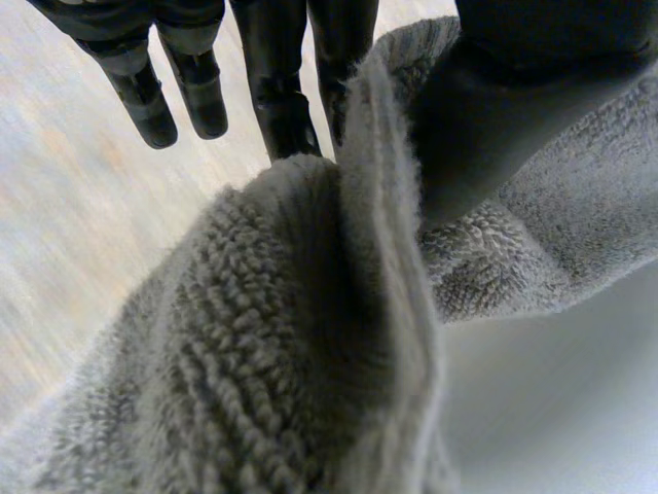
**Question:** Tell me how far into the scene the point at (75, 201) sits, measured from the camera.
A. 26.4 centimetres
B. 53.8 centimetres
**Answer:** B

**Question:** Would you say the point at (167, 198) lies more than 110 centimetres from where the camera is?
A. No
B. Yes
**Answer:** A

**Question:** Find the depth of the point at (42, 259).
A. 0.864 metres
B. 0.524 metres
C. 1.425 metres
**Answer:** B

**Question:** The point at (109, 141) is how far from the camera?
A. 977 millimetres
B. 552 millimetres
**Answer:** B

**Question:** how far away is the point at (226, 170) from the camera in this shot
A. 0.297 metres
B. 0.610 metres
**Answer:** B

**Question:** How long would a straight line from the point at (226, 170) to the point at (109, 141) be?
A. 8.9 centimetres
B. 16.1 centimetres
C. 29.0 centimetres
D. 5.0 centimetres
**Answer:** B

